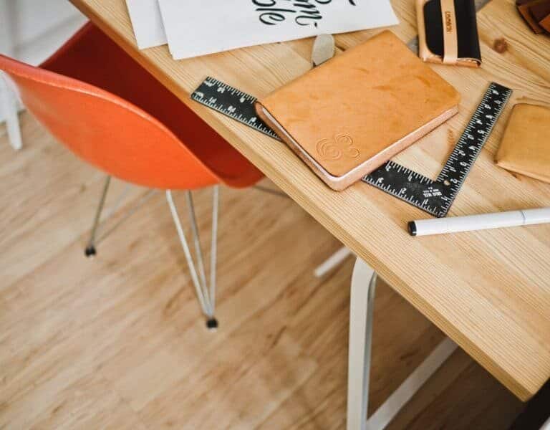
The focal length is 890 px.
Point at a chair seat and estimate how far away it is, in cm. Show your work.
Location: (150, 98)
Edges: (68, 42), (257, 180)
Size in pixels = √((257 − 68)² + (180 − 42)²) = 234 px
Actual size ≈ 37.7 cm
Distance from the camera = focal length × actual size / size in pixels = 890 × 37.7 / 234 = 143.4 cm
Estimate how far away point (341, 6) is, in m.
1.206
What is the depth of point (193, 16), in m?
1.186
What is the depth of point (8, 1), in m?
1.687
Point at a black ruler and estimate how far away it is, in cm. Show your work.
Location: (389, 171)
Edges: (191, 96), (473, 163)
Size in pixels = √((473 − 191)² + (163 − 96)²) = 290 px
Actual size ≈ 35.4 cm
Distance from the camera = focal length × actual size / size in pixels = 890 × 35.4 / 290 = 108.6 cm
